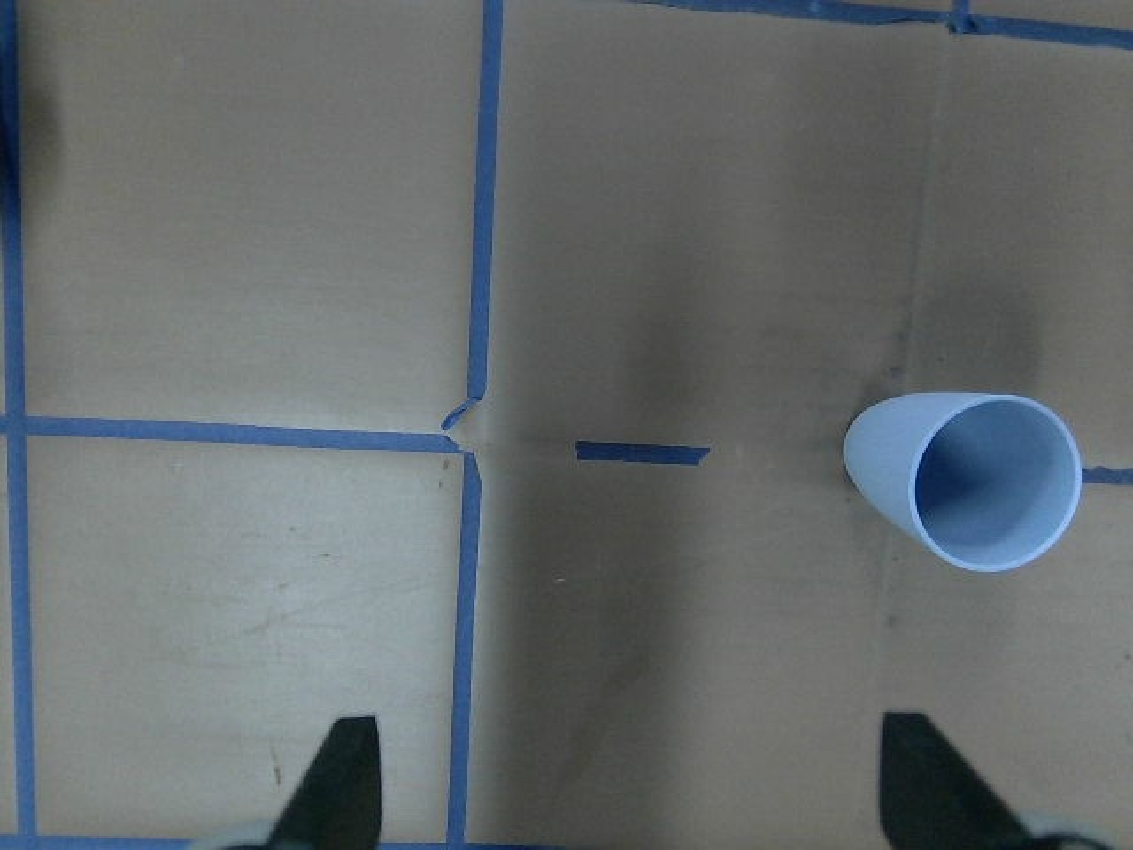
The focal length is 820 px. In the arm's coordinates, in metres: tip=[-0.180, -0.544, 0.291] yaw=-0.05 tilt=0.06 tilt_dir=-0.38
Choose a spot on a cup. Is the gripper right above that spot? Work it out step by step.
Cup: pixel (974, 473)
Where the gripper would land: (562, 465)
Error right in the image ≈ 0.214 m
Error up in the image ≈ -0.001 m
Image right, in the arm's axes = (cos(yaw), sin(yaw)) = (cos(-0.05), sin(-0.05)) = (0.999, -0.050)
Image up, in the arm's axes = (-sin(yaw), cos(yaw)) = (0.050, 0.999)
Move = error right × image right + error up × image up = 0.214 × (0.999, -0.050) + (-0.001) × (0.050, 0.999) = (0.214, -0.012) m
New position = tip + move = (-0.180, -0.544) + (0.214, -0.012) = (0.034, -0.556) m
Length of the move = √(0.214² + (-0.012)²) = 0.214 m
Lined up (within 0.02 m)? 0.214 ≥ 0.02, so no
